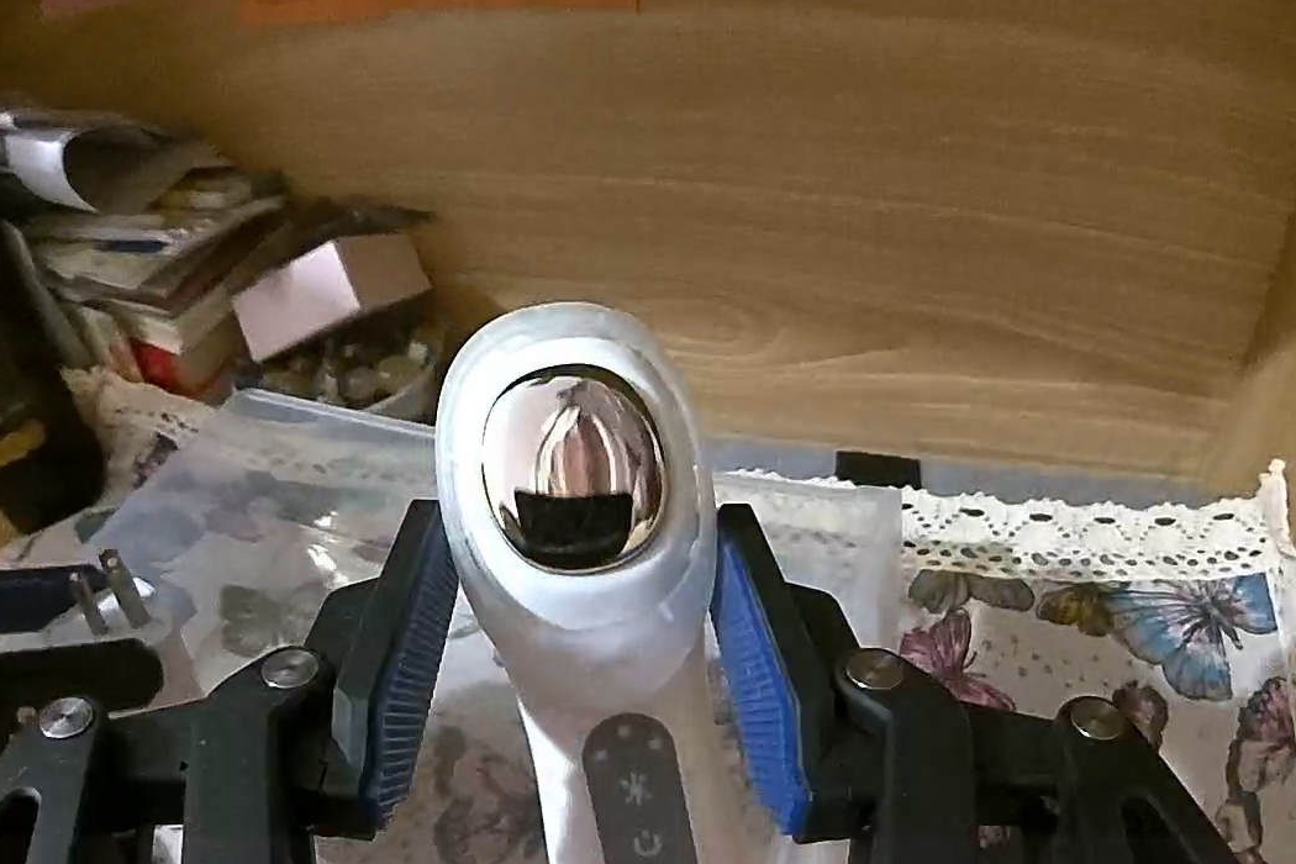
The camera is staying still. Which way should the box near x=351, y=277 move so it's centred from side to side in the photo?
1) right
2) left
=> 1
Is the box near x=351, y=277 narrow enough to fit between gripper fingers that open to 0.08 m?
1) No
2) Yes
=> 2
